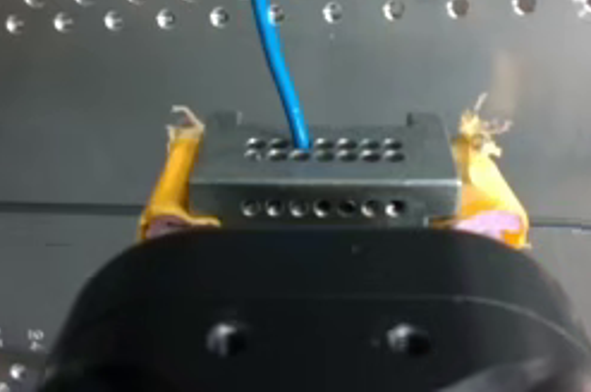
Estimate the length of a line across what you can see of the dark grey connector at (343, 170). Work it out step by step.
Actual size ~ 4.1 cm
Edges: (195, 170), (455, 170)
Size in the image = 455 - 195 = 260 px
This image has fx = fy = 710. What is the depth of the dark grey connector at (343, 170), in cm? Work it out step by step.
Distance from the camera = focal length * actual size / size in the image = 710 * 4.1 / 260 = 11.2 cm
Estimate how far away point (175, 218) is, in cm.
11.3
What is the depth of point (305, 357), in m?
0.070
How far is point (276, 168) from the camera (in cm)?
11.4
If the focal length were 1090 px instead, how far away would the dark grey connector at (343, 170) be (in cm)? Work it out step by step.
Distance from the camera = focal length * actual size / size in the image = 1090 * 4.1 / 260 = 17.2 cm
